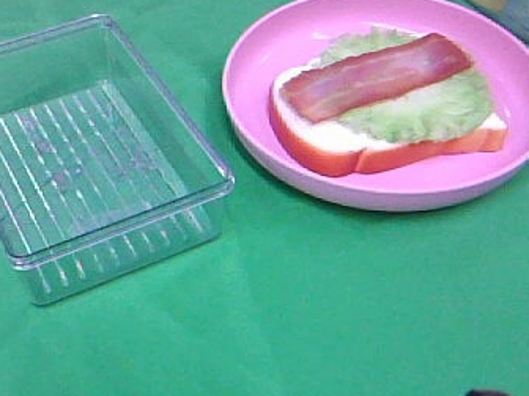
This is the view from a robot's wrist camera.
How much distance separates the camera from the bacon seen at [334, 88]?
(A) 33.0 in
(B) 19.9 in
(B)
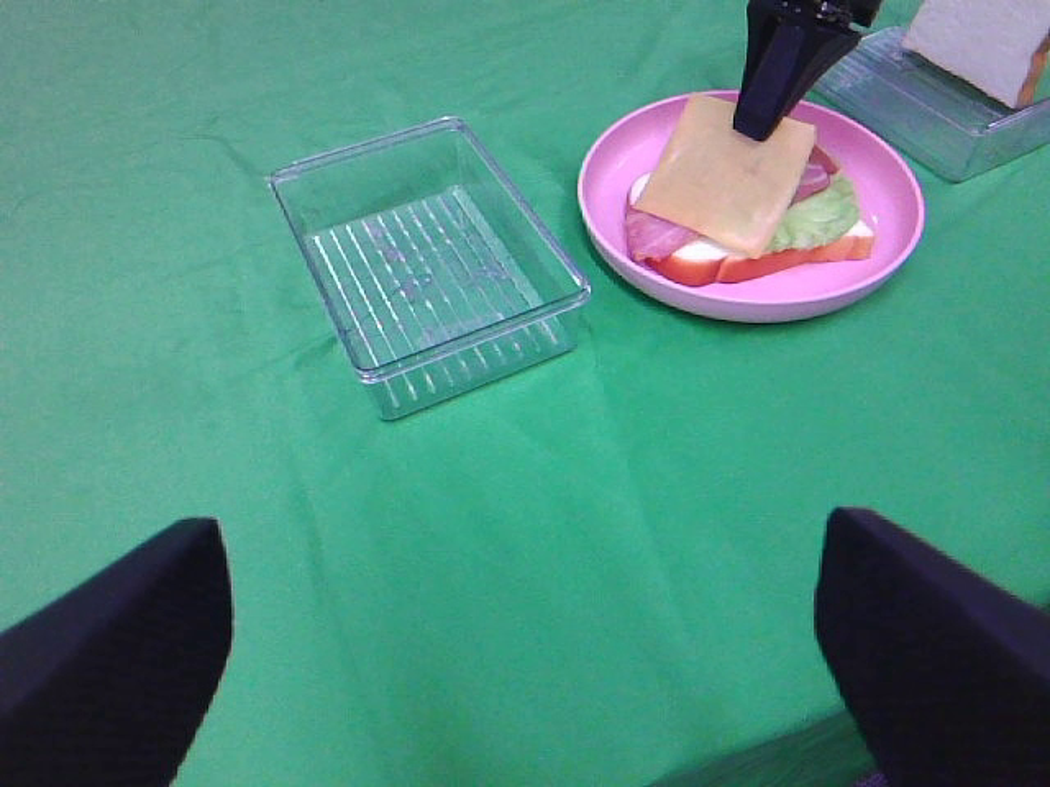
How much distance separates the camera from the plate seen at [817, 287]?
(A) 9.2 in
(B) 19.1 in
(B)
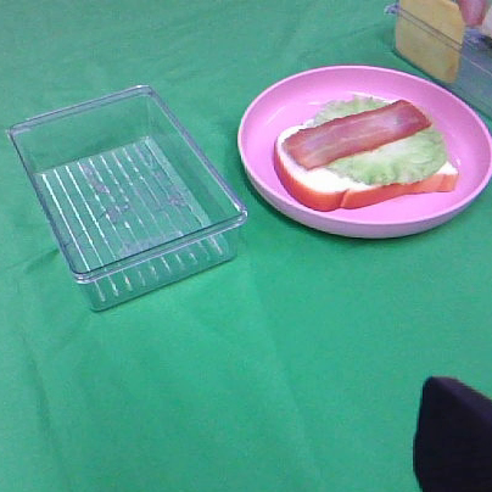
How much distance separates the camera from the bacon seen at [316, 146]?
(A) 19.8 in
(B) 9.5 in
(A)
